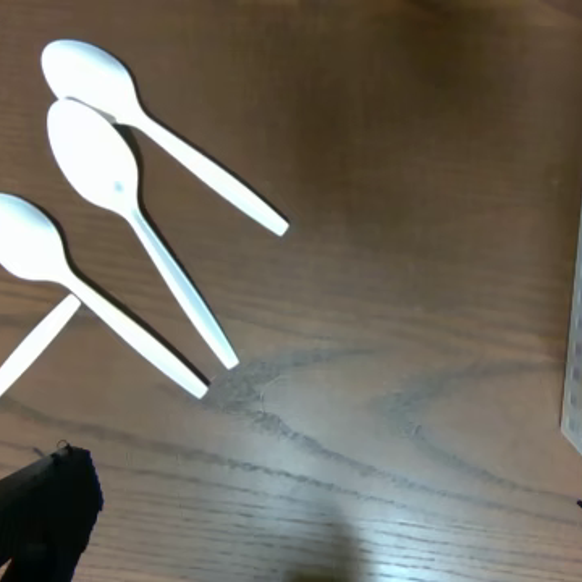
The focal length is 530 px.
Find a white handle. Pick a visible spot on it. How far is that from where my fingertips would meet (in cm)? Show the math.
Where the fingertips would meet: at (330, 478), depth ≈ 9.5 cm
White handle: at (186, 293), depth ≈ 29.1 cm
Forward = object depth − fingertip depth = 29.1 − 9.5 = 19.6 cm
Right of the fingertips ≈ -8.1 cm
Down from the fingertips ≈ -3.3 cm
Straight-line distance = √(forward² + right² + down²) = √(19.6² + (-8.1)² + (-3.3)²) = 21.5 cm
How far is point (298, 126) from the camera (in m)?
0.286
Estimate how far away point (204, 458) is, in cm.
29.6
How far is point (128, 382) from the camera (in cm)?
29.5
